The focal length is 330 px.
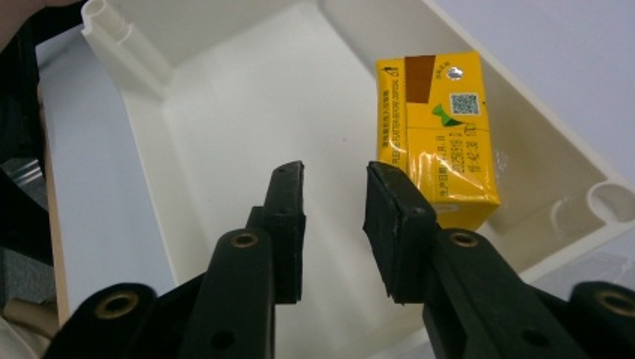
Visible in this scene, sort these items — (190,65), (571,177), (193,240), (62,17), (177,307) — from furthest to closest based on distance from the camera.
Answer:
1. (62,17)
2. (190,65)
3. (193,240)
4. (571,177)
5. (177,307)

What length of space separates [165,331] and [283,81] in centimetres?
23.9

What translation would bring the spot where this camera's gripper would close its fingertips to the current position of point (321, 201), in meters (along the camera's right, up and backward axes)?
(-0.006, -0.009, -0.114)

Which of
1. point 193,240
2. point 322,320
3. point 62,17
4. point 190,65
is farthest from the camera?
point 62,17

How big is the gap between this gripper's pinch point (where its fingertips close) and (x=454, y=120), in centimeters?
4.8

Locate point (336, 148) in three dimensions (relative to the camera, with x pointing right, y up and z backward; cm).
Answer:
(1.4, 2.2, -24.0)

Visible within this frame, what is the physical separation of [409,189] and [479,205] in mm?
36

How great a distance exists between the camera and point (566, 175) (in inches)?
5.50

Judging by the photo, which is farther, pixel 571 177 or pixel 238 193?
pixel 238 193

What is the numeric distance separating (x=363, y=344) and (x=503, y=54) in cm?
23.0

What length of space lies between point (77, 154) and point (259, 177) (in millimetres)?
180

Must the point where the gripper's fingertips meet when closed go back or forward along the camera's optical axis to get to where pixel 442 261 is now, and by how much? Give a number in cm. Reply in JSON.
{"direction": "back", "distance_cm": 4.5}

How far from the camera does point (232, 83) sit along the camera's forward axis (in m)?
0.284

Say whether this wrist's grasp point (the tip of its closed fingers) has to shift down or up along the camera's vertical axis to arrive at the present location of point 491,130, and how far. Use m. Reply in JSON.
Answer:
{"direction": "up", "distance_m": 0.032}

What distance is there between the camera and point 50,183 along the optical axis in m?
0.284

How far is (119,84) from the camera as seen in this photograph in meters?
0.260

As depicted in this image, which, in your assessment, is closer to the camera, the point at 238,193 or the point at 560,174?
the point at 560,174

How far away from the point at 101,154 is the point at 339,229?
8.73 inches

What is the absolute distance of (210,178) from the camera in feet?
0.822

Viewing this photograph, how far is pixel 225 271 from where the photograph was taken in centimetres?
6.2

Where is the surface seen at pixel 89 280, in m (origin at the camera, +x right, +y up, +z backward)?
(-0.168, -0.075, -0.238)

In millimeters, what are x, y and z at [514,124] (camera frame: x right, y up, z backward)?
(95, 26, -155)

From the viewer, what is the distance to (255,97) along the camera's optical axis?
10.74 inches

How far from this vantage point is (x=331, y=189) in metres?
0.228

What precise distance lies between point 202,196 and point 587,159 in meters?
0.228

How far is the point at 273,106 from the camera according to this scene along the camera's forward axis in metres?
0.266

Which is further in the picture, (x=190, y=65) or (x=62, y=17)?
(x=62, y=17)
